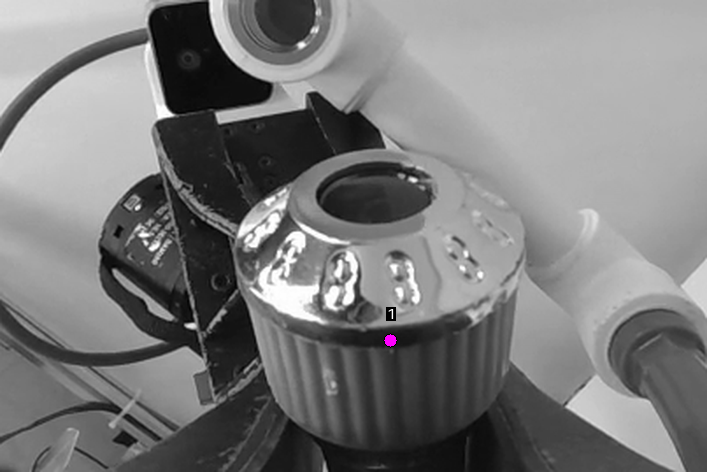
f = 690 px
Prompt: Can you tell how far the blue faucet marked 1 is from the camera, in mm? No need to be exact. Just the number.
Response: 91

